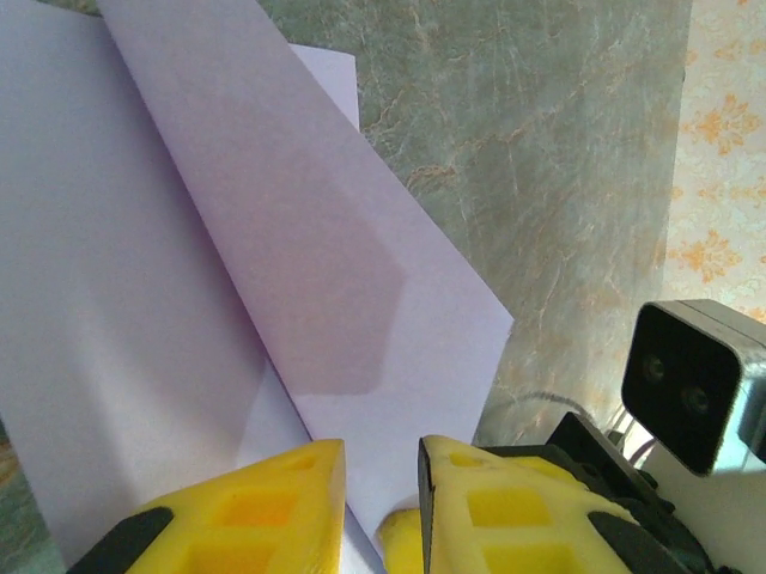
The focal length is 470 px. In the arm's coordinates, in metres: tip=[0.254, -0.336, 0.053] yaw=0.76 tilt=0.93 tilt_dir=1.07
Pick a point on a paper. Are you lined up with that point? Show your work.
Paper: pixel (381, 328)
Where the gripper would land if lowered straight down: (264, 410)
Offset right in the image ≈ 0.008 m
Offset up in the image ≈ 0.024 m
Image right, in the arm's axes = (cos(yaw), sin(yaw)) = (cos(0.76), sin(0.76)) = (0.725, 0.689)
Image up, in the arm's axes = (-sin(yaw), cos(yaw)) = (-0.689, 0.725)
Move = offset right × image right + offset up × image up = 0.008 × (0.725, 0.689) + 0.024 × (-0.689, 0.725) = (-0.011, 0.023) m
New position = tip + move = (0.254, -0.336) + (-0.011, 0.023) = (0.243, -0.313) m
Distance to move = √((-0.011)² + 0.023²) = 0.025 m
Lined up (within 0.02 m)? 0.025 ≥ 0.02, so no
